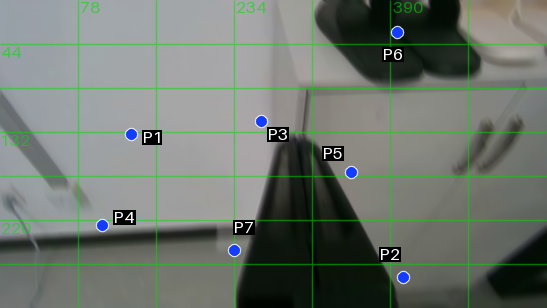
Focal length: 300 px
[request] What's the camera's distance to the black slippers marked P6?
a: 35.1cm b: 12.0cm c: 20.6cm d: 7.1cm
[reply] a
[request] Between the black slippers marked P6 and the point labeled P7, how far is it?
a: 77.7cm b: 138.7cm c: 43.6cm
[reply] a
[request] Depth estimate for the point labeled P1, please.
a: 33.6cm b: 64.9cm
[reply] b
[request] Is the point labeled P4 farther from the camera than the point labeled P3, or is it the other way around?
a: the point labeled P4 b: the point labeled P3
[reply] a
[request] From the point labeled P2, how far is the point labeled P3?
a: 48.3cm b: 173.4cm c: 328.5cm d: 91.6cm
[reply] a
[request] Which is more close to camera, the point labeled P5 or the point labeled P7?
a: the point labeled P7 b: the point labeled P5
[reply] b
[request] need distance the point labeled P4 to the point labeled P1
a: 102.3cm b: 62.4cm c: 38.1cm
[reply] c
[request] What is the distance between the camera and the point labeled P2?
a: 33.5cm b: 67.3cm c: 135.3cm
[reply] b
